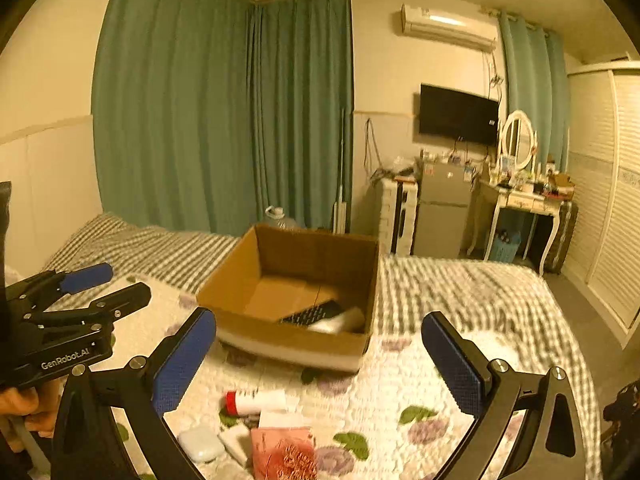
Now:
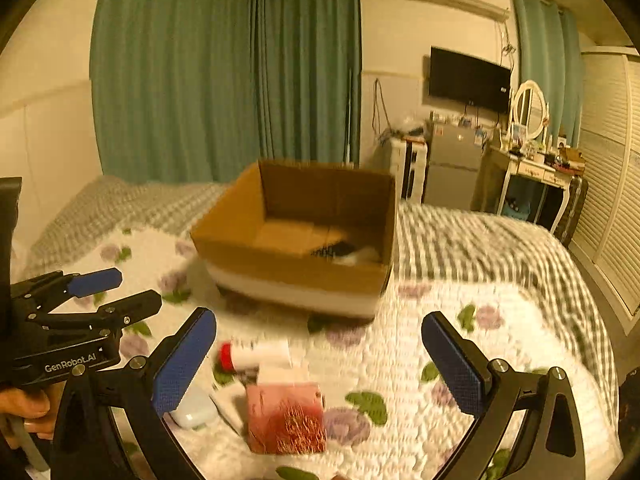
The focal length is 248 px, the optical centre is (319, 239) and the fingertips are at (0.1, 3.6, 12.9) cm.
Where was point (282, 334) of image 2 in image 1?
[278, 383]
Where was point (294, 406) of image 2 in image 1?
[291, 445]
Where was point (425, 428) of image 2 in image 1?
[401, 462]
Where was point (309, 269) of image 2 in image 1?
[300, 335]
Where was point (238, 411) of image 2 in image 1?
[243, 448]
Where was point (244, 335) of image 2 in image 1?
[245, 384]
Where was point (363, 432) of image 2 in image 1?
[348, 466]
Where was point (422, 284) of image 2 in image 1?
[404, 338]
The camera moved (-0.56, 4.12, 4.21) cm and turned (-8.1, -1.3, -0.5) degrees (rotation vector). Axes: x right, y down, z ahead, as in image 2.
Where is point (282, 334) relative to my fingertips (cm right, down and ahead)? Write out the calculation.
Same point in image 1: (278, 383)
Lens distortion: too large to triangulate
Depth ≈ 28.1 cm
Right of the camera ≈ -4.5 cm
Down from the camera ≈ 11.4 cm
Offset = (right, down, depth) - fingertips = (-4.5, 11.4, 28.1) - (0.1, 3.6, 12.9) = (-4.6, 7.8, 15.2) cm
Is that point where the fingertips would close? no
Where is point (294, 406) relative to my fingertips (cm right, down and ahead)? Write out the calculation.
Same point in image 1: (291, 445)
Lens distortion: too large to triangulate
Depth ≈ 17.6 cm
Right of the camera ≈ -2.1 cm
Down from the camera ≈ 14.2 cm
Offset = (right, down, depth) - fingertips = (-2.1, 14.2, 17.6) - (0.1, 3.6, 12.9) = (-2.2, 10.6, 4.7) cm
Is that point where the fingertips would close? no
